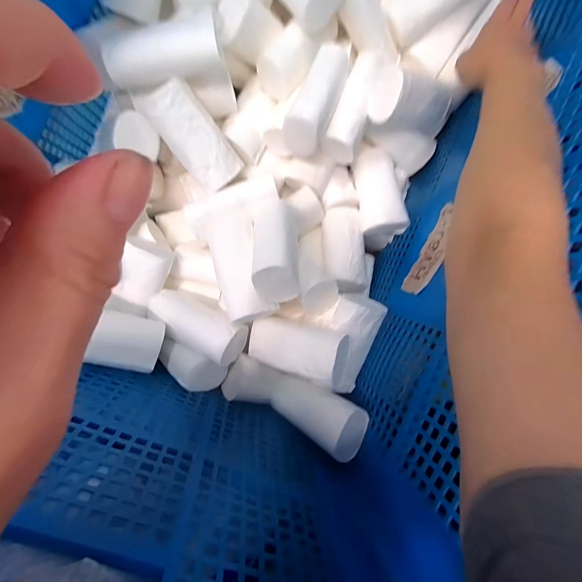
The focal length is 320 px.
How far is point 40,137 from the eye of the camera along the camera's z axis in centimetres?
40.7

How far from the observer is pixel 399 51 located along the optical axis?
0.484m

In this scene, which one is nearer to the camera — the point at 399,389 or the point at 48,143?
the point at 399,389

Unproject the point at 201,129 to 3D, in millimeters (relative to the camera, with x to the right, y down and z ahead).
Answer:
(-114, -205, 410)

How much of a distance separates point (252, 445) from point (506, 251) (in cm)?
31.4

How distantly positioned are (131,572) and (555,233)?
12.69 inches

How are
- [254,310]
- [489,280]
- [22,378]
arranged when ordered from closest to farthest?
[22,378], [489,280], [254,310]

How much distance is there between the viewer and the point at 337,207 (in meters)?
0.521

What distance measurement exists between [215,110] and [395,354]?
403 millimetres

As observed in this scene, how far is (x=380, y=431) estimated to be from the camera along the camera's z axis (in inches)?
14.56

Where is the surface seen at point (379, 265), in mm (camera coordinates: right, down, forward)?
(148, -43, 538)

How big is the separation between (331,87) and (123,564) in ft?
1.608

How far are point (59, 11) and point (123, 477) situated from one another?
47.9cm

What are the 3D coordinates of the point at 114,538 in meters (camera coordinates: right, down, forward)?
(-0.111, 0.155, 0.202)

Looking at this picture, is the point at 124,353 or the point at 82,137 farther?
the point at 82,137

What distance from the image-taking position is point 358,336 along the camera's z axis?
41.7 centimetres

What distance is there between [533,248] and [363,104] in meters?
0.339

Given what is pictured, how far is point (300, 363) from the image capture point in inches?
15.94

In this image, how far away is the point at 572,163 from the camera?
267mm

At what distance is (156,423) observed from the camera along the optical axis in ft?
1.066

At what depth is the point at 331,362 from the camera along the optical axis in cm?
38.0

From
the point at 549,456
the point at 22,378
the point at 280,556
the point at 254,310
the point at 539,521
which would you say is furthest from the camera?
the point at 254,310

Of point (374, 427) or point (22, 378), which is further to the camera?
point (374, 427)
